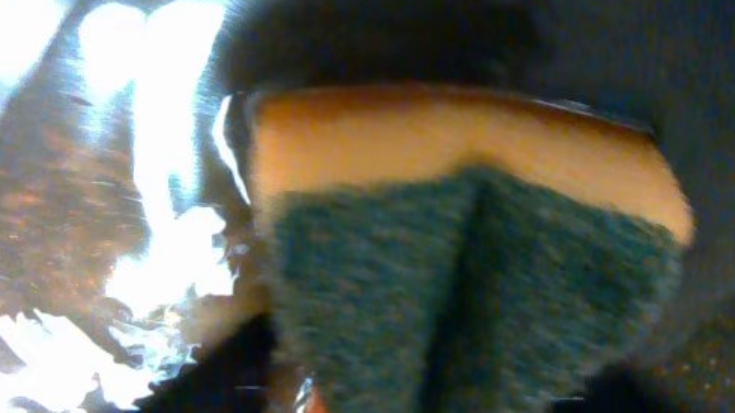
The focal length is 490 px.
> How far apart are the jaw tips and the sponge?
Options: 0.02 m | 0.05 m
0.05 m
